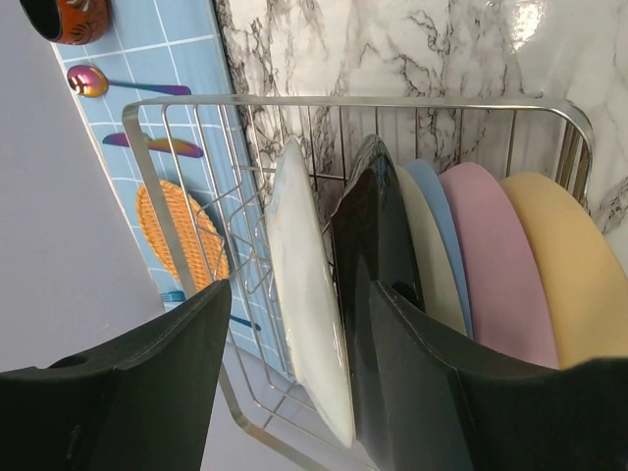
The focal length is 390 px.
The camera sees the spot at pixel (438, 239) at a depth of 5.9 in.
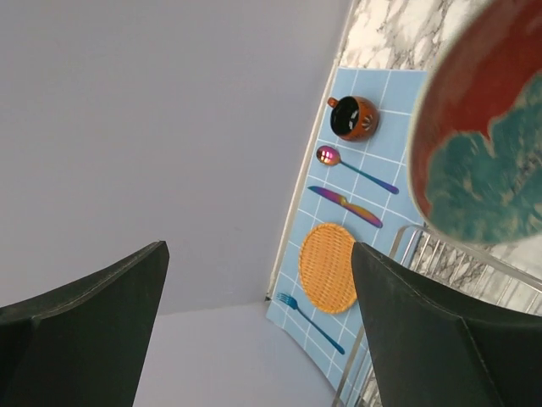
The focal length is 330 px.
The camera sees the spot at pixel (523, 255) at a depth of 16.4 in.
